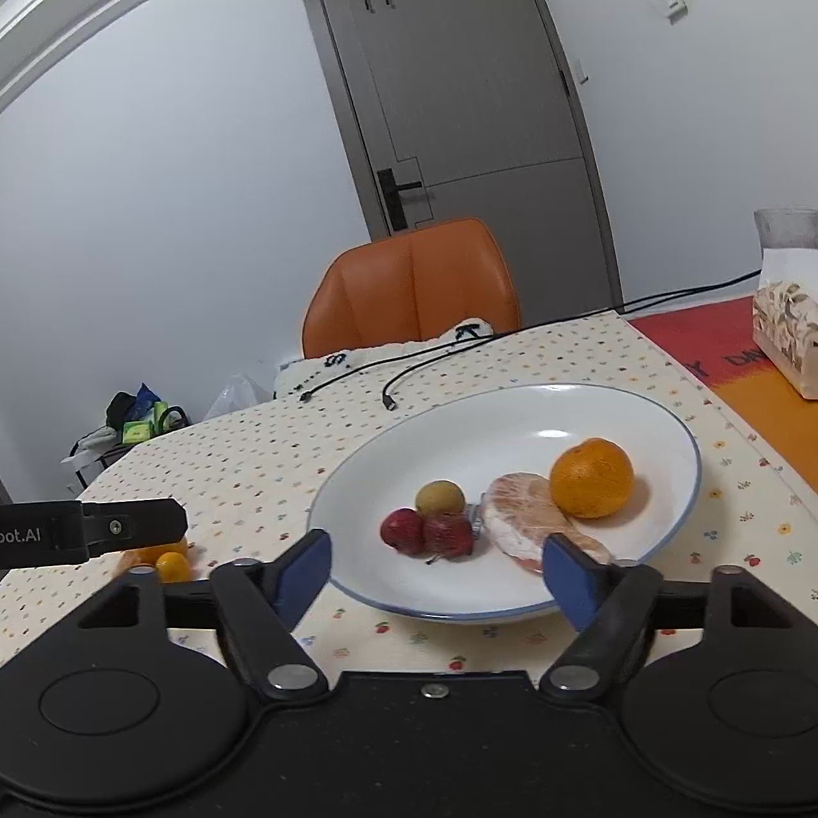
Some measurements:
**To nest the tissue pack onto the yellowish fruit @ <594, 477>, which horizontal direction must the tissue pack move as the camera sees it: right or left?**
left

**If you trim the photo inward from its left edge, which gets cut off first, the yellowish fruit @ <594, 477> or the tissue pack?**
the yellowish fruit

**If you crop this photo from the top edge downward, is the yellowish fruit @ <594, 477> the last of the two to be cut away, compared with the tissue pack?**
yes

